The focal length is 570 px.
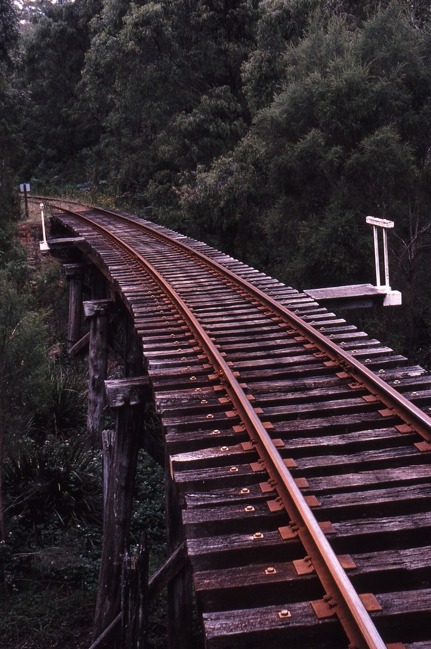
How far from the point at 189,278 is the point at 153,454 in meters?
2.64

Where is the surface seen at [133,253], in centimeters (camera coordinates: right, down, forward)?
(-138, -121, 959)

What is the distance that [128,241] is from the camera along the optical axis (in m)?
11.3

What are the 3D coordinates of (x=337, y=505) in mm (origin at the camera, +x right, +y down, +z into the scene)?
(557, 825, 2580)

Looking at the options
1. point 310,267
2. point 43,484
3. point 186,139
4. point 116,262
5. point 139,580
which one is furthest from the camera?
point 186,139

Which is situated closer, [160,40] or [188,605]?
[188,605]

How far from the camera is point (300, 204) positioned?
1284 centimetres

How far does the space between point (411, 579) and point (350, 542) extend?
28 centimetres

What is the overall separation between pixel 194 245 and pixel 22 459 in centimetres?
508

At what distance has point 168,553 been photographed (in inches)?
184

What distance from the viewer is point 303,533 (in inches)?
93.2

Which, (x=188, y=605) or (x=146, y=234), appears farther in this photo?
(x=146, y=234)

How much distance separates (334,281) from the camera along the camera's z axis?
12.1 meters

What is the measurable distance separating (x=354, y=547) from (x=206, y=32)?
19782 mm

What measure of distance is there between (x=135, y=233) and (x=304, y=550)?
35.9 ft

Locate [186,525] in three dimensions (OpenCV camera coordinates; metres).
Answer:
(-0.13, 0.89, 2.51)

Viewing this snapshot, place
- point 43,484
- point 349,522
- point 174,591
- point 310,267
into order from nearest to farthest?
point 349,522, point 174,591, point 43,484, point 310,267

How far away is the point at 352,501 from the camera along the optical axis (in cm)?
262

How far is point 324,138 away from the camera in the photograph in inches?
474

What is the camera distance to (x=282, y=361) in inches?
181

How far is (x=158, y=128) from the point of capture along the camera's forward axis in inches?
830

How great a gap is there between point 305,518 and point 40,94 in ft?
115

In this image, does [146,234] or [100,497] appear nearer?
[100,497]
